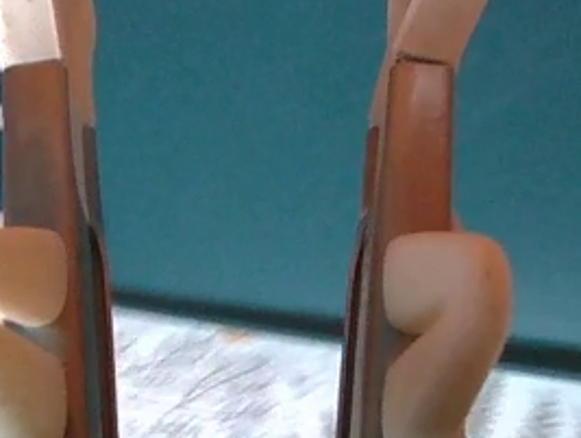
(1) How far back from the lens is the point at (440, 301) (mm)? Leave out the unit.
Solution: 82
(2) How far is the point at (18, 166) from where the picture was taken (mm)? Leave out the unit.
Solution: 80
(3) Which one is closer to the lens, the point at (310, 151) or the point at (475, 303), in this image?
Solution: point at (475, 303)
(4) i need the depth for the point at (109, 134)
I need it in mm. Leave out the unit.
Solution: 381
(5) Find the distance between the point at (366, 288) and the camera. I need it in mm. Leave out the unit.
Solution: 88
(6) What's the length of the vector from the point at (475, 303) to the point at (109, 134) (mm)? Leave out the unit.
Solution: 320
